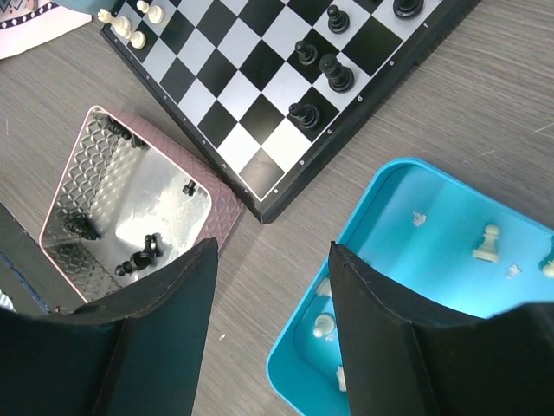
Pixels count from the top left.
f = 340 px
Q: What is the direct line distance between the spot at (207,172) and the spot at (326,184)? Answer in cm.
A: Around 10.8 cm.
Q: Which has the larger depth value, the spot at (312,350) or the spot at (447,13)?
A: The spot at (312,350).
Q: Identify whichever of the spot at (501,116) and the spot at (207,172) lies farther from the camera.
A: The spot at (207,172).
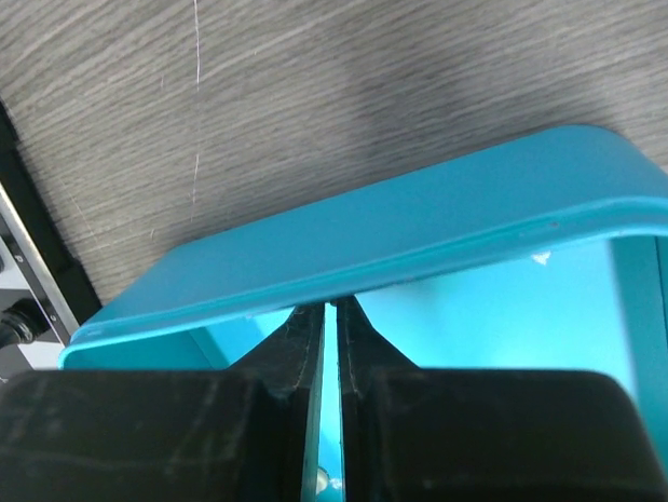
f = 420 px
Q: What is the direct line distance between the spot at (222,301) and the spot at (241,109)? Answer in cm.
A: Around 6.6 cm.
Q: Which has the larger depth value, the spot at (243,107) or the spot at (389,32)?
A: The spot at (243,107).
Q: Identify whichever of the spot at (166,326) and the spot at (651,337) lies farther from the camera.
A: The spot at (651,337).
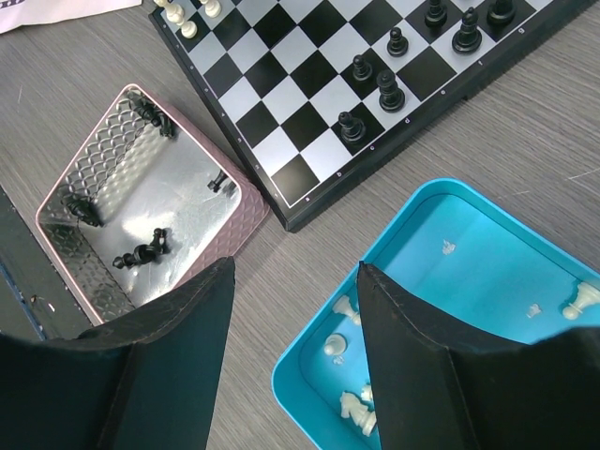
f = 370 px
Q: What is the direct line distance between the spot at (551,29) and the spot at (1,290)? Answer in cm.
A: Around 59.9 cm.
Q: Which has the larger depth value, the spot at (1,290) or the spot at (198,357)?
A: The spot at (1,290).
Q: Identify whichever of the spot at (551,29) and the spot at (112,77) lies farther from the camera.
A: The spot at (112,77).
